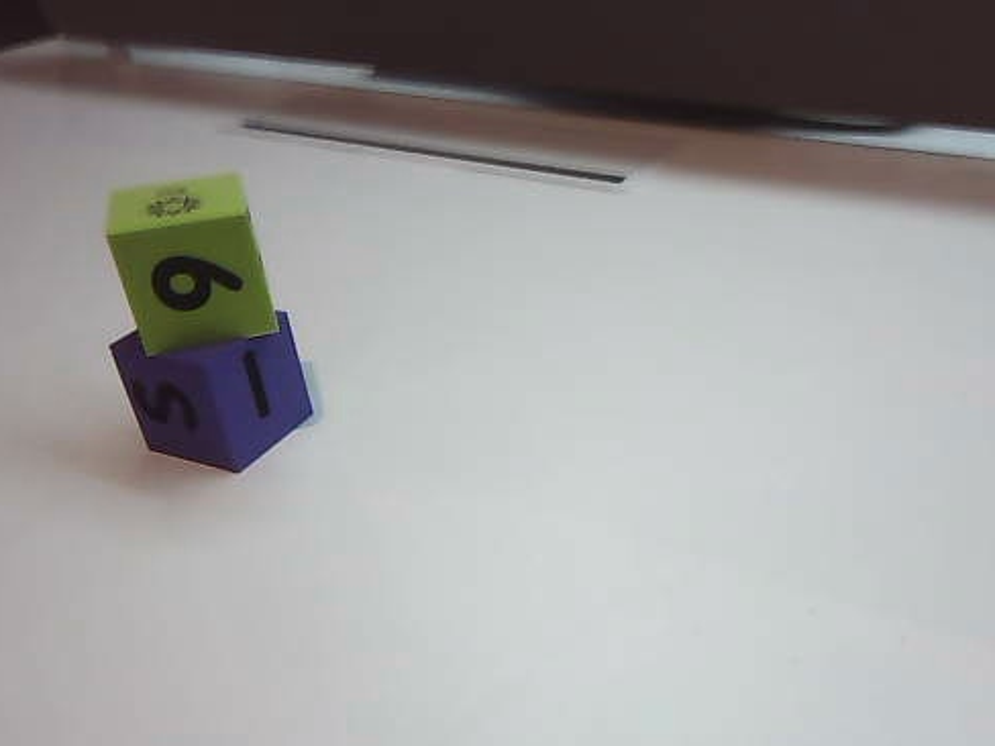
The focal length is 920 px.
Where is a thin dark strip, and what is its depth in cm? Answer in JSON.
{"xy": [251, 123], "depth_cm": 80.5}
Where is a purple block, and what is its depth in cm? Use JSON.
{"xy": [219, 402], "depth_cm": 36.8}
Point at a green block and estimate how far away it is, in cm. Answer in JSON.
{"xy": [182, 245], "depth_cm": 34.7}
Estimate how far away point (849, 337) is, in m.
0.463
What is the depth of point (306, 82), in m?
0.917
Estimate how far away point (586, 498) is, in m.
0.363
